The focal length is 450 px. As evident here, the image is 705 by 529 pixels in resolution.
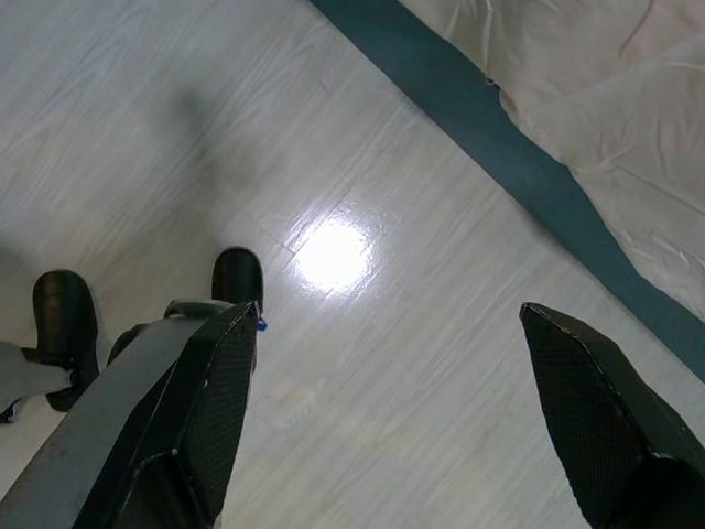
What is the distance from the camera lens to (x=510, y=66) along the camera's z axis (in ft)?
1.05

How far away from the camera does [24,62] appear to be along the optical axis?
55.5cm

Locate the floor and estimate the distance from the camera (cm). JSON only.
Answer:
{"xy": [220, 132], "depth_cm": 59.1}

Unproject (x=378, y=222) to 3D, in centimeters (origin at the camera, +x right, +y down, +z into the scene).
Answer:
(3.5, -5.1, 62.8)

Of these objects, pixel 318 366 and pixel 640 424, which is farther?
pixel 318 366

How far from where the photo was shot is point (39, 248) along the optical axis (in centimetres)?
57.5

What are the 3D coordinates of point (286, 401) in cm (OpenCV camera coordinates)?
(-9.5, 20.3, 63.3)

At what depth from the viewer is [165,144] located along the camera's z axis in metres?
0.58

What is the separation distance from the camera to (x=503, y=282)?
0.66 metres

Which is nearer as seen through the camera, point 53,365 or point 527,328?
point 527,328

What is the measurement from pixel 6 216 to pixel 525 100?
62.2cm

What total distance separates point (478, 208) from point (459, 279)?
0.10 m

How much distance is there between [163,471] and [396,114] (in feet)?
1.99

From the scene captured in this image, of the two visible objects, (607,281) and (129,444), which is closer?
(129,444)

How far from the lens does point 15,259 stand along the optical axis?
22.60 inches

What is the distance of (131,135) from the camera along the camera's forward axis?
1.899ft

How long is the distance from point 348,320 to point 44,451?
0.50 m

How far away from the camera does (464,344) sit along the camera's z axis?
2.178 ft
